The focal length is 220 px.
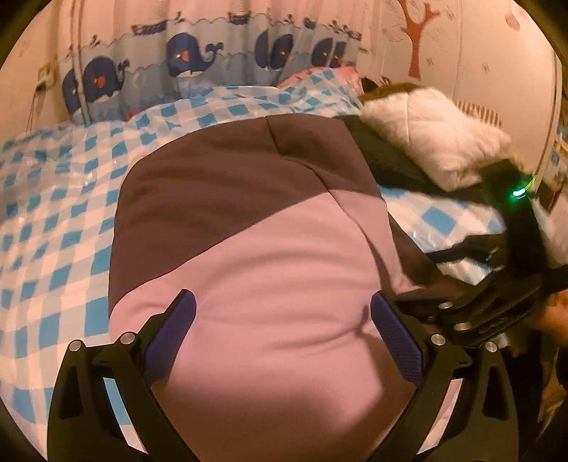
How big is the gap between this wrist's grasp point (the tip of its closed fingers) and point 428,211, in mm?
375

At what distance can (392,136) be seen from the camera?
1.410 feet

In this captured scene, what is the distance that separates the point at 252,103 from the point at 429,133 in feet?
2.003

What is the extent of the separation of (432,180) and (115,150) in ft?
2.856

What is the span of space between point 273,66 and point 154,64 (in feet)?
1.996

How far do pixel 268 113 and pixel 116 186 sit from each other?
1.780 ft

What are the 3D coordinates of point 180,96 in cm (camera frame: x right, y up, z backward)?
(-43.8, 58.5, -73.6)

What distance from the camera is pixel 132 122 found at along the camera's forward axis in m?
0.566

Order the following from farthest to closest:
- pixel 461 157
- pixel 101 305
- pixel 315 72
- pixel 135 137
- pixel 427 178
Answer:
pixel 315 72, pixel 135 137, pixel 427 178, pixel 461 157, pixel 101 305

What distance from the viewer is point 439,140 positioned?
0.341 metres

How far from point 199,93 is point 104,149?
1.556 feet

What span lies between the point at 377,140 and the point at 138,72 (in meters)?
0.985

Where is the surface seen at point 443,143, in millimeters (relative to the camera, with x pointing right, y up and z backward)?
(336, 186, -337)

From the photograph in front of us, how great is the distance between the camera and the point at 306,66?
1035 millimetres

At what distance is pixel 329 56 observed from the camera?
1.020 m

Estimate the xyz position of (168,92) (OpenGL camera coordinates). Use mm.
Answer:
(-522, 641, -753)

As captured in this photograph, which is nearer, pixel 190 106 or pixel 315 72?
pixel 190 106

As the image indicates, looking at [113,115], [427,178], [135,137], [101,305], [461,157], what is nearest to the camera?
[101,305]

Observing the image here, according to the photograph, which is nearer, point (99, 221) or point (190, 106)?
point (99, 221)

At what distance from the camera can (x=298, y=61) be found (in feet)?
3.222

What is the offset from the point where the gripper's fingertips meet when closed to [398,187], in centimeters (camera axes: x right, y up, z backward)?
(25.1, 13.0, -28.7)

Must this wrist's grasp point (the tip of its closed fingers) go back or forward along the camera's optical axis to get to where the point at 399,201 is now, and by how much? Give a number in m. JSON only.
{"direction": "forward", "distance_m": 0.251}

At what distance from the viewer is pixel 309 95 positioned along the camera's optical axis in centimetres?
90.9

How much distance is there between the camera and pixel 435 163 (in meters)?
0.361

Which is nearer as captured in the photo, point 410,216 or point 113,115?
point 410,216

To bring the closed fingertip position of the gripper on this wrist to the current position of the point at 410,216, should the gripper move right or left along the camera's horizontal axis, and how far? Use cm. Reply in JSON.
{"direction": "right", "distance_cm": 23.1}

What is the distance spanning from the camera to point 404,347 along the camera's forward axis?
0.220ft
